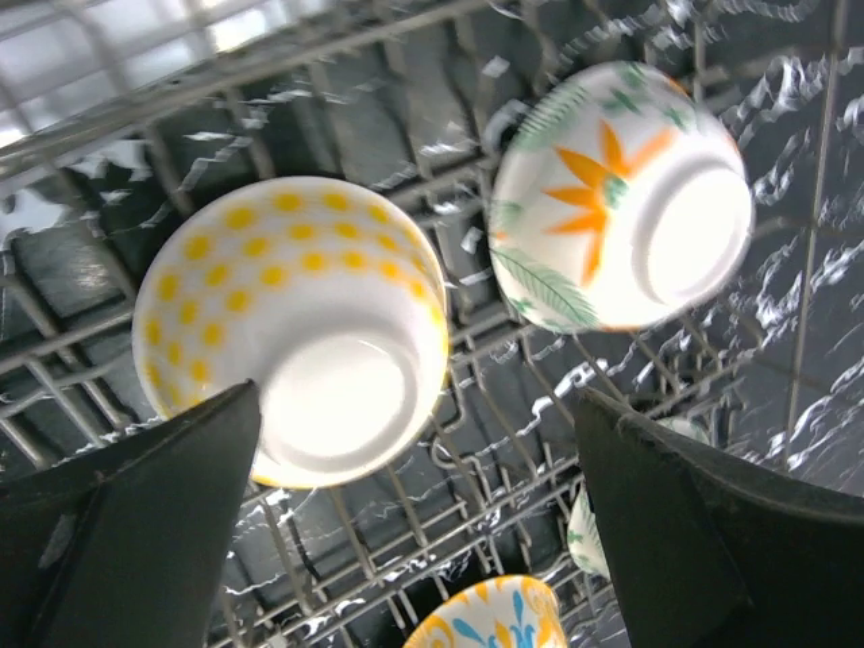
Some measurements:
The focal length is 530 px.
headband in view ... no
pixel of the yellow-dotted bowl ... <290, 331>
